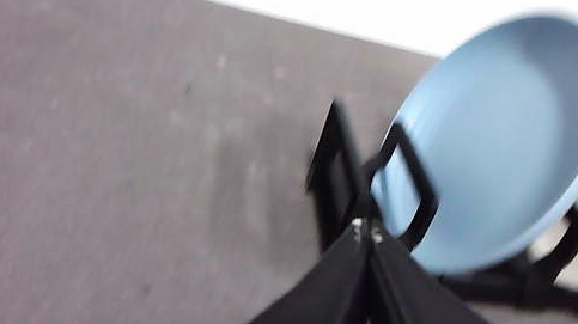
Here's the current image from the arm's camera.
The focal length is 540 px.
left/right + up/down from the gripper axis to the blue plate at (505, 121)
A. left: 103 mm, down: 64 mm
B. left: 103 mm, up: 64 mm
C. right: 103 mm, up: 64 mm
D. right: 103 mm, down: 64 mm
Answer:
D. right: 103 mm, down: 64 mm
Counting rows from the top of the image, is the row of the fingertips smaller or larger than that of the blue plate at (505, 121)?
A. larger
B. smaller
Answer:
A. larger
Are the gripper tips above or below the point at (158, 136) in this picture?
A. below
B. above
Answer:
A. below
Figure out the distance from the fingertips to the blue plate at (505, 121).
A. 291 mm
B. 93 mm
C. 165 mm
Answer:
A. 291 mm
